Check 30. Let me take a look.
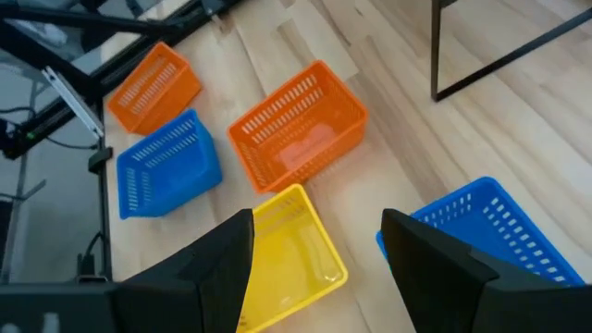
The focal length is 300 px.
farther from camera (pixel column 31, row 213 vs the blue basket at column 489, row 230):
pixel column 31, row 213
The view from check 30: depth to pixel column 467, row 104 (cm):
34.4
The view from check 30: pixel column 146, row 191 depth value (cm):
47.3
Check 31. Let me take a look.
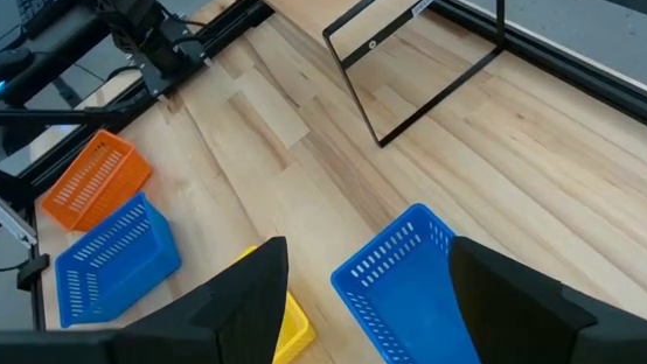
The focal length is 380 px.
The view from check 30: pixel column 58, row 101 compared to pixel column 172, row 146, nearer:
pixel column 172, row 146
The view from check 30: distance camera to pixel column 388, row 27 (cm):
42.6
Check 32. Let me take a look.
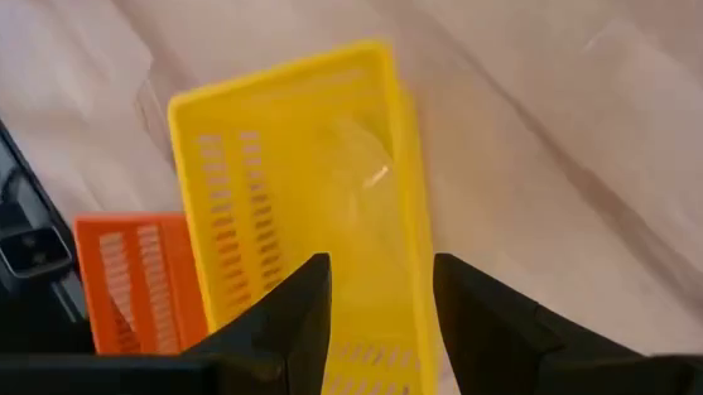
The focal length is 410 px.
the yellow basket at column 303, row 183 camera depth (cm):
22.6
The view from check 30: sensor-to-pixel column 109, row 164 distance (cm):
56.2
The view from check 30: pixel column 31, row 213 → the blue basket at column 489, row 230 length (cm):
264.3
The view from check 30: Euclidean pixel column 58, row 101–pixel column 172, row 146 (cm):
41.0
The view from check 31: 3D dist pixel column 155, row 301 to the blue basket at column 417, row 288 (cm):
33.6
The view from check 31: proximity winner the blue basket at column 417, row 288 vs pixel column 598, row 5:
blue basket at column 417, row 288
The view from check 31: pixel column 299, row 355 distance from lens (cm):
38.9
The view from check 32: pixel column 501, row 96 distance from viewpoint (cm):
17.7
